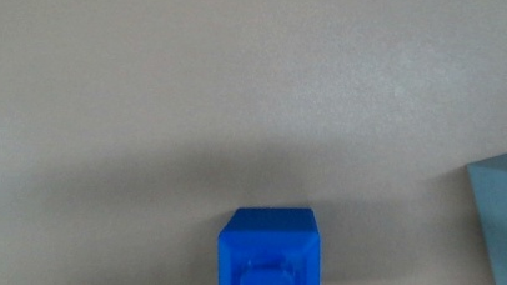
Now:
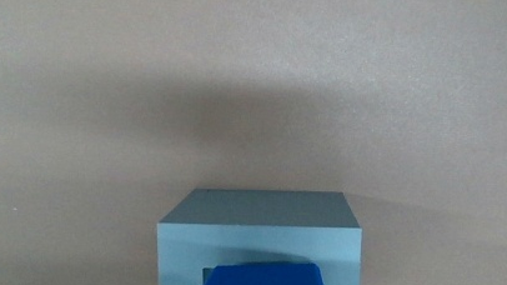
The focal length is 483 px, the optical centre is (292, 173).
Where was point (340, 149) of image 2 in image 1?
out of view
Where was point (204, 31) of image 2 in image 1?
[439, 11]
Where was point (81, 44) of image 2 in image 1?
[323, 58]
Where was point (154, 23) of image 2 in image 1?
[389, 16]
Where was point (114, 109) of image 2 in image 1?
[371, 112]
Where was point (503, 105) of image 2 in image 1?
out of view
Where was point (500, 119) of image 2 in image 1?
out of view
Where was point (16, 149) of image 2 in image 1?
[283, 181]
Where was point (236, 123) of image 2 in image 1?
[495, 91]
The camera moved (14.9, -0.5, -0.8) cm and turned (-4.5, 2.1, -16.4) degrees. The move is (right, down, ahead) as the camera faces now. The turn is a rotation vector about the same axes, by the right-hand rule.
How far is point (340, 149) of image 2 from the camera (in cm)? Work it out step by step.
Same point in image 1: out of view, so can't triangulate
Estimated depth ≈ 28.3 cm
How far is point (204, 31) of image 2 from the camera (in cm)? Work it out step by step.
Same point in image 1: (439, 11)
Lens distortion: small
Without the rotation = (439, 11) rotated by (4.5, -2.1, 16.4) degrees = (469, 17)
Disparity in x = 469 - 204 = 265 px
Pixels from centre = 469 - 292 = 177 px
Depth = (focal length × move right - pixels from centre × move ahead) / disparity = (483 × 14.9 - 177 × (-0.8)) / 265 = (7196.7 - (-141.6)) / 265 = 7338.3 / 265 = 27.7 cm
